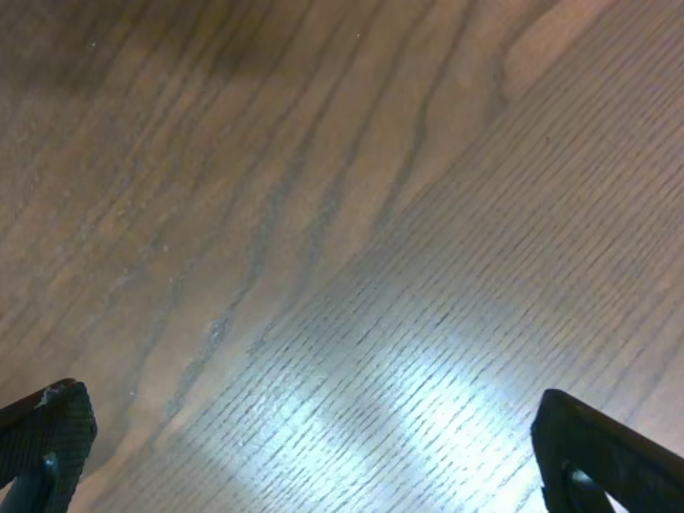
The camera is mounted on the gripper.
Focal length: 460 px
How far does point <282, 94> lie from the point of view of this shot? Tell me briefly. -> The distance from the camera to point <282, 94> is 18.6 cm.
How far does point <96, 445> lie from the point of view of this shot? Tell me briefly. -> The distance from the camera to point <96, 445> is 20.7 cm.
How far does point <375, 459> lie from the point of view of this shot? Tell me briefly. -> The distance from the camera to point <375, 459> is 23.0 cm.
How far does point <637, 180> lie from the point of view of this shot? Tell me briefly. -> The distance from the camera to point <637, 180> is 21.9 cm.
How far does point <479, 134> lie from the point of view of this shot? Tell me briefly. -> The distance from the camera to point <479, 134> is 20.3 cm.
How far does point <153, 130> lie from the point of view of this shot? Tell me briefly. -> The distance from the camera to point <153, 130> is 18.1 cm.
